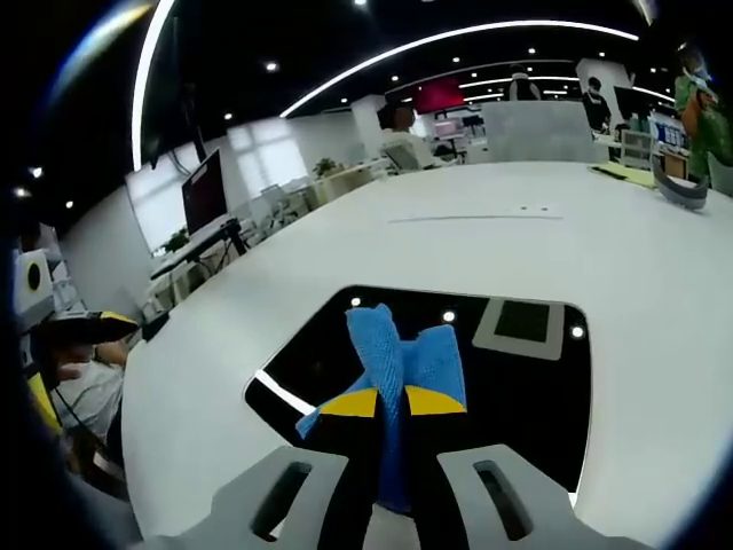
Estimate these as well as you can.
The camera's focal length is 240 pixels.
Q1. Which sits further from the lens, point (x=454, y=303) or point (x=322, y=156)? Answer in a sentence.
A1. I'd go with point (x=322, y=156).

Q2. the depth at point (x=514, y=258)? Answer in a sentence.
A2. It's 213 mm away.

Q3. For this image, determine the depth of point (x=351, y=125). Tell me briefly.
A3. About 4919 mm.

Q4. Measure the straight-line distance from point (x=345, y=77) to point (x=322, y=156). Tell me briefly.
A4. Looks like 1847 mm.

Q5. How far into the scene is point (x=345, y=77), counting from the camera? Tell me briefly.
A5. Roughly 3266 mm from the viewpoint.

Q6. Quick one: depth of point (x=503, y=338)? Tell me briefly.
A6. About 137 mm.

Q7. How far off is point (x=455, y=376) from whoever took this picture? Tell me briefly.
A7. About 110 mm.

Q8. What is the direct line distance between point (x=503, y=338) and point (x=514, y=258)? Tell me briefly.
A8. About 112 mm, straight-line.

